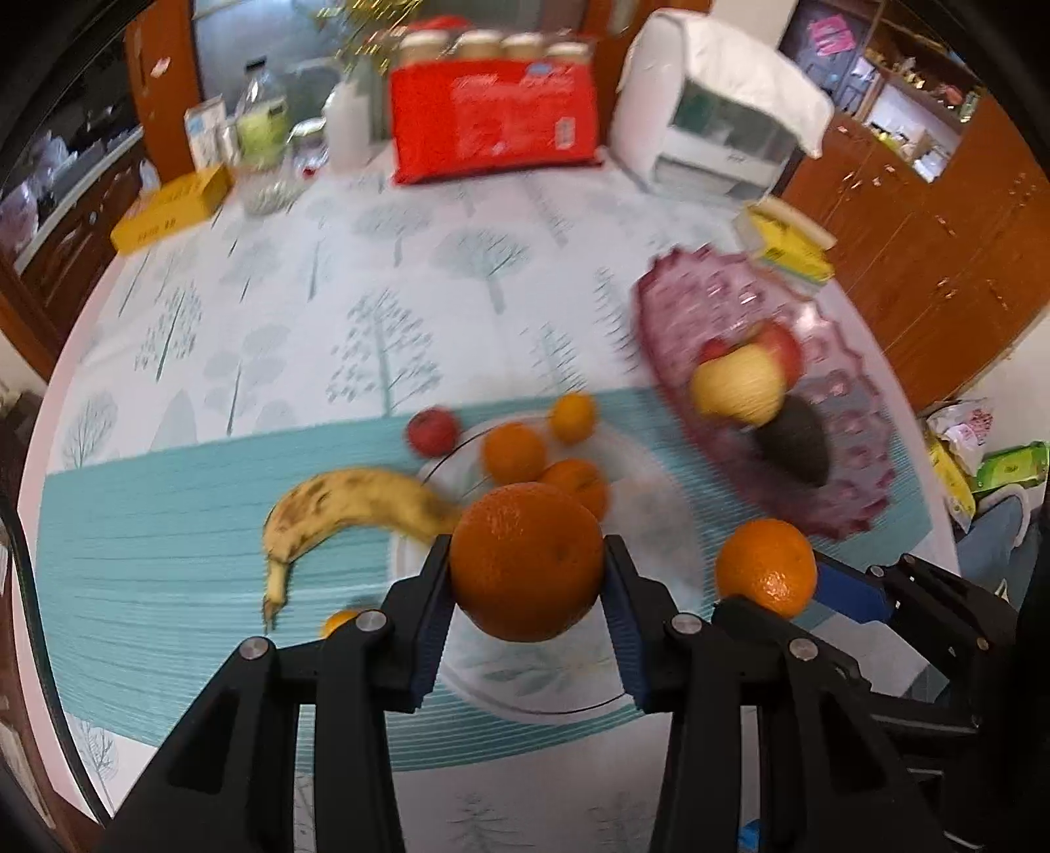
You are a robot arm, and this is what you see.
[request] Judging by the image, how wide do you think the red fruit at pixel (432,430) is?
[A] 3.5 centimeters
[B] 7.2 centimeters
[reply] A
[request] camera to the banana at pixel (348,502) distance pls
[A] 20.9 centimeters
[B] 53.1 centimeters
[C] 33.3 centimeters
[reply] A
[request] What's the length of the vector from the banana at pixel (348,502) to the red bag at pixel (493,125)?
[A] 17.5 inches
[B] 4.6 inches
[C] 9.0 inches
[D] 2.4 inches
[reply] A
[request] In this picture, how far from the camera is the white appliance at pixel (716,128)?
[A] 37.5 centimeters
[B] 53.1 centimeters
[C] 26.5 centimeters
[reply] A
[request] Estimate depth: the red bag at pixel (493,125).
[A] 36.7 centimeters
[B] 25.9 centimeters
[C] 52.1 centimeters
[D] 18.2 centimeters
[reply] A
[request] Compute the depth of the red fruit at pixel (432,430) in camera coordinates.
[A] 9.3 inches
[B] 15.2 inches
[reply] A
